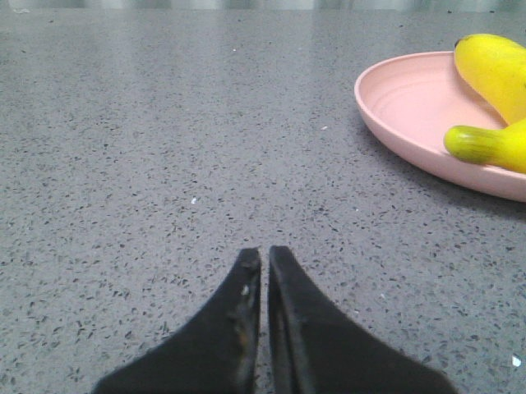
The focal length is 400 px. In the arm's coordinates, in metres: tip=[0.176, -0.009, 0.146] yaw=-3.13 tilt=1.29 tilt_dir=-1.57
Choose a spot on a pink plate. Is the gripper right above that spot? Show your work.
Pink plate: pixel (411, 107)
Spot straight below the gripper: (254, 367)
Error right in the picture ~ 0.114 m
Error up in the picture ~ 0.204 m
Picture right, in the arm's axes = (cos(yaw), sin(yaw)) = (cos(-3.13), sin(-3.13)) = (-1.000, -0.012)
Picture up, in the arm's axes = (-sin(yaw), cos(yaw)) = (0.012, -1.000)
Move = error right * picture right + error up * picture up = 0.114 * (-1.000, -0.012) + 0.204 * (0.012, -1.000) = (-0.112, -0.205) m
Target = tip + move = (0.176, -0.009) + (-0.112, -0.205) = (0.064, -0.214) m
Length of the move = sqrt((-0.112)**2 + (-0.205)**2) = 0.234 m
Lined up (within 0.02 m)? 0.234 >= 0.02, so no
